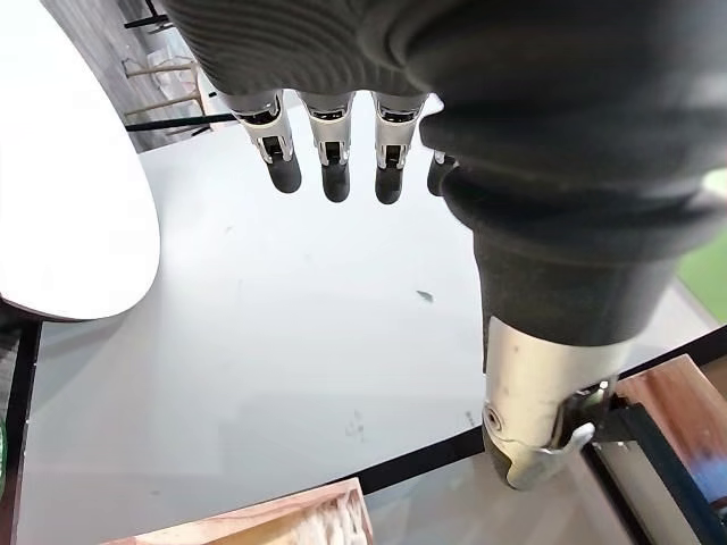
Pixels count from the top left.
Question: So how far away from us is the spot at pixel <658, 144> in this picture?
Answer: 49mm.

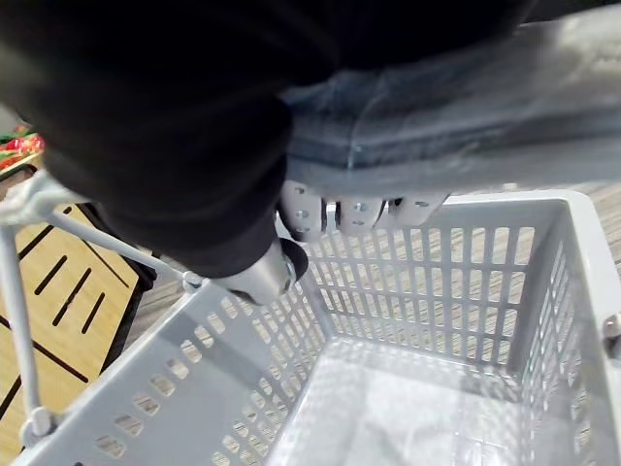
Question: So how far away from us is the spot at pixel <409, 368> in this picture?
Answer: 337mm.

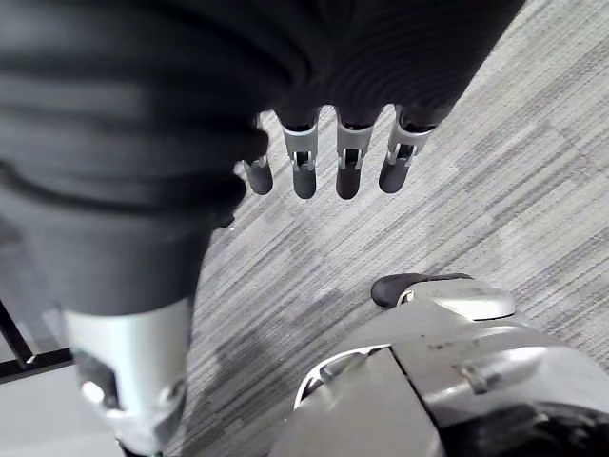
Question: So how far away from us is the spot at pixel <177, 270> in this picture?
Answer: 64mm.

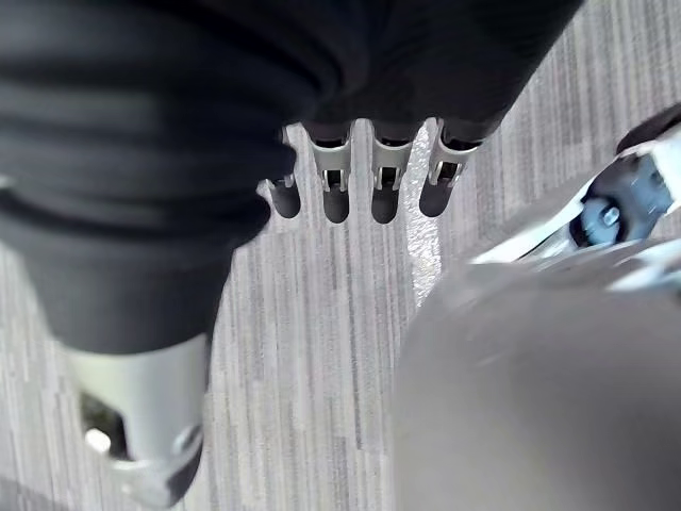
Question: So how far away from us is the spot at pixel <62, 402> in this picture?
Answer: 1051mm.

